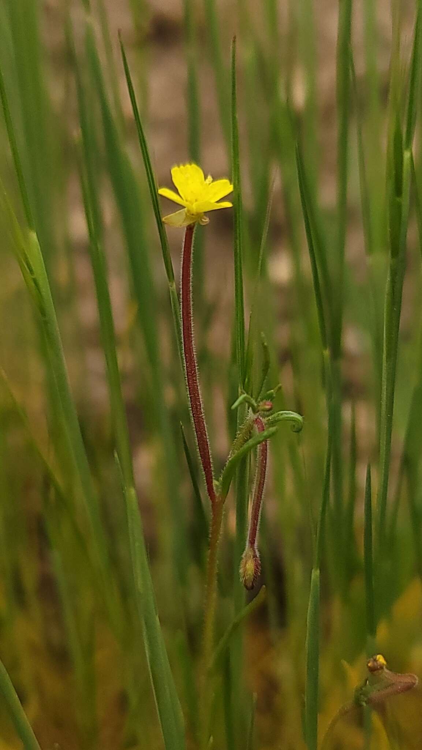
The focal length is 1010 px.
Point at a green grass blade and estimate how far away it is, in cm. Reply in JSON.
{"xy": [391, 334], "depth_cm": 10.6}
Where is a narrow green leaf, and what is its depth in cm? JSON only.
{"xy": [311, 247], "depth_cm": 11.2}
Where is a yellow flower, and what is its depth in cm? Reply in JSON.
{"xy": [195, 195], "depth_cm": 10.4}
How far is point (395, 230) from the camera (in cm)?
10.4
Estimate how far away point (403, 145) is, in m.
0.106
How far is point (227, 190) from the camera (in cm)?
10.6
